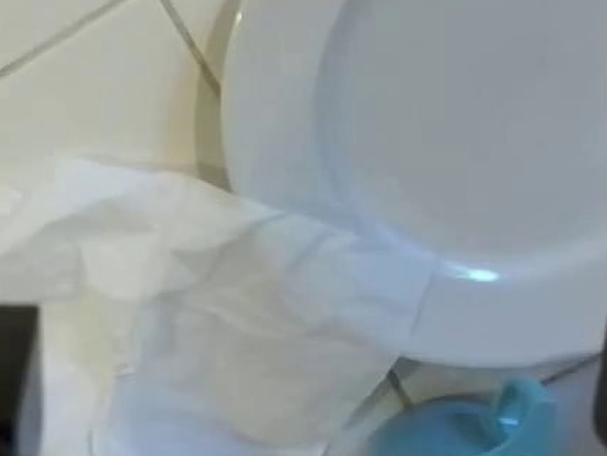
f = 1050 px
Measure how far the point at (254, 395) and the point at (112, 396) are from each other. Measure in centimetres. about 5.8 centimeters
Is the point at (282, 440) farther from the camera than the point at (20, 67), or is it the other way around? the point at (282, 440)
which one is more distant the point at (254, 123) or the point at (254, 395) the point at (254, 395)
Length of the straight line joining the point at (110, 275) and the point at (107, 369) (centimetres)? about 4.3 centimeters
